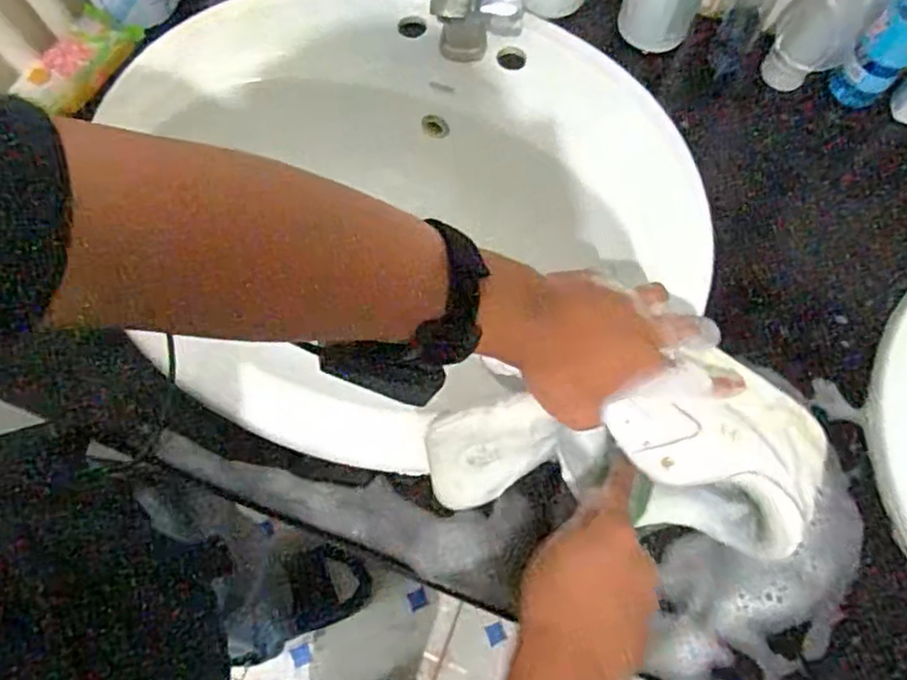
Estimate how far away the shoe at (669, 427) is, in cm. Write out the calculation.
Edge pixels: (433, 422), (823, 485)
Real span across the view ~ 26.2 cm
Apparent span = sqrt((823 - 433)**2 + (485 - 422)**2) = 395 px
Focal length ~ 680 px
Distance from the camera = focal length * real span / apparent span = 680 * 26.2 / 395 = 45.1 cm
